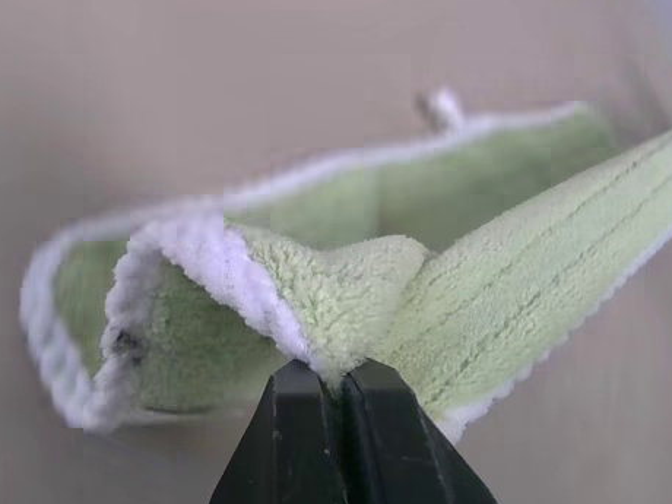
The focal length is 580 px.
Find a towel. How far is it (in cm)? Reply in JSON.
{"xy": [447, 256], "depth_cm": 12.0}
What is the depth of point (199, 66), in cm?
19.7
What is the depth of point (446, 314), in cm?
11.3
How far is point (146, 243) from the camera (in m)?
0.09
